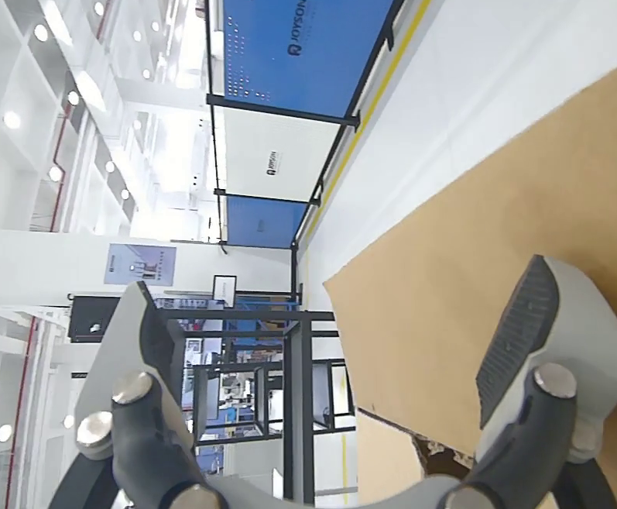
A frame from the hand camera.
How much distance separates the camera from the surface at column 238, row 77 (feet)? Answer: 8.5ft.
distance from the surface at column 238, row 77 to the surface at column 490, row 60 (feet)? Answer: They're about 5.7ft apart.
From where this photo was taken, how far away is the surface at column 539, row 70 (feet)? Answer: It's roughly 3.9ft from the lens.
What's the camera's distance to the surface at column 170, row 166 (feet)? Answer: Maybe 20.6ft.
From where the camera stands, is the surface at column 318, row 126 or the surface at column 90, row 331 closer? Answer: The surface at column 318, row 126 is in front.
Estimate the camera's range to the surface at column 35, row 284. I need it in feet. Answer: Around 12.1ft.
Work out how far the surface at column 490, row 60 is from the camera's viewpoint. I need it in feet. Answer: 4.8ft or so.
